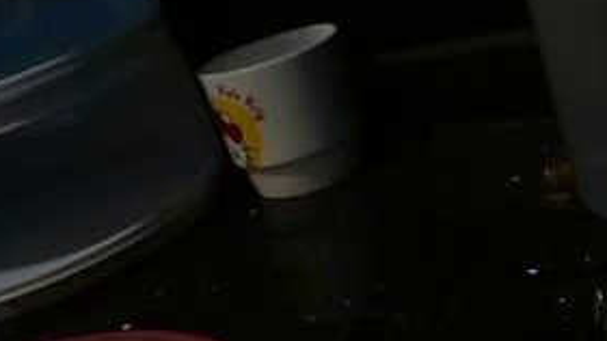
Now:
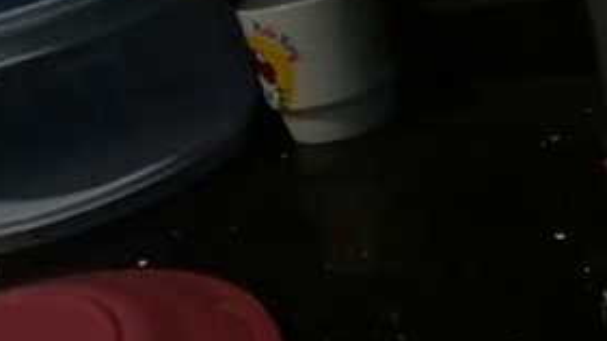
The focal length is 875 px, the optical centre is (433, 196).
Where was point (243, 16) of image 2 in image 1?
[206, 80]
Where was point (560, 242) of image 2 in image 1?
[533, 277]
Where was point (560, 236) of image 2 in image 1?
[532, 271]
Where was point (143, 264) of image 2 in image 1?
[127, 327]
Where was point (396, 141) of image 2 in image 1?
[362, 191]
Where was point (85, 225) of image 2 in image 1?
[60, 294]
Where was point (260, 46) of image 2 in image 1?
[225, 108]
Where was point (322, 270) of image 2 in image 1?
[308, 321]
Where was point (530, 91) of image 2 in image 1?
[486, 136]
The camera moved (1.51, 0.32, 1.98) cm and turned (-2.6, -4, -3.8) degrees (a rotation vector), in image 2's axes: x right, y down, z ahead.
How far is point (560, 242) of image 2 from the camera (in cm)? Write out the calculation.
Match in image 1: (533, 277)
Lens distortion: small
With the camera's turn undone = (533, 277) rotated by (2.6, 4, 3.8) degrees = (591, 246)
Shift in x = 591 − 560 = 31 px
Pixels from centre = 591 − 433 = 158 px
Depth = (focal length × move right − pixels from centre × move ahead) / shift = (875 × 1.51 − 158 × 1.98) / 31 = (1321.25 − 312.84) / 31 = 1008.41 / 31 = 32.5 cm
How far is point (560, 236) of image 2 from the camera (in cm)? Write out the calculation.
Match in image 1: (532, 271)
Lens distortion: small
With the camera's turn undone = (532, 271) rotated by (2.6, 4, 3.8) degrees = (590, 240)
Shift in x = 590 − 560 = 30 px
Pixels from centre = 590 − 433 = 157 px
Depth = (focal length × move right − pixels from centre × move ahead) / shift = (875 × 1.51 − 157 × 1.98) / 30 = (1321.25 − 310.86) / 30 = 1010.39 / 30 = 33.7 cm
